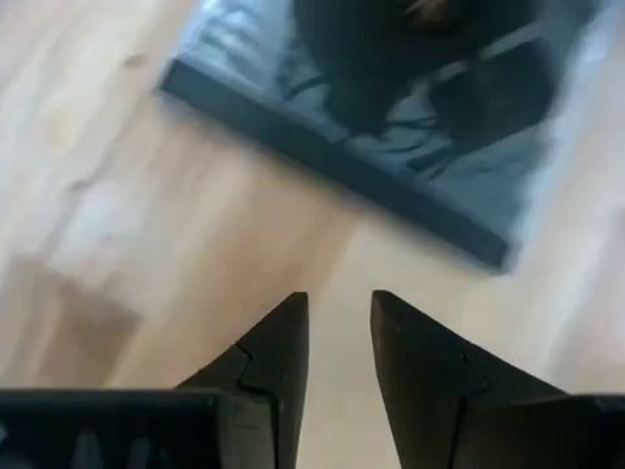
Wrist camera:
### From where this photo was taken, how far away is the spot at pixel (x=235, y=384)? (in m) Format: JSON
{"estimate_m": 0.060}

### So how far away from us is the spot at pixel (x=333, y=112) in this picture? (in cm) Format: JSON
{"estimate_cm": 13.8}

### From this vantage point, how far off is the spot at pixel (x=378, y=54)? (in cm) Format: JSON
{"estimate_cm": 14.3}

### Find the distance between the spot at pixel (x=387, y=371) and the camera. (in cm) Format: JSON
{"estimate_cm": 9.0}

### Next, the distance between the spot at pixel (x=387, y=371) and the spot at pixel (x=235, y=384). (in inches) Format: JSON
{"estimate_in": 1.6}

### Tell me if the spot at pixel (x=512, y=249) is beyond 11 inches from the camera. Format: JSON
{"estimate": false}

